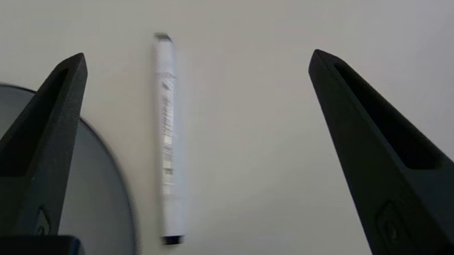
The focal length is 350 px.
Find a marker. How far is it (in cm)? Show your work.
Pixel: (171, 189)
Opposite edges: (164, 33), (174, 244)
Span in the image = √((174 - 164)² + (244 - 33)²) = 211 px
Physical span ≈ 16.2 cm
Depth = focal length · physical span / span in the image = 350 · 16.2 / 211 = 26.9 cm
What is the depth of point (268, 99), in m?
0.278
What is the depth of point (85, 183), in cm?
23.5
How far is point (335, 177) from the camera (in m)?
0.253
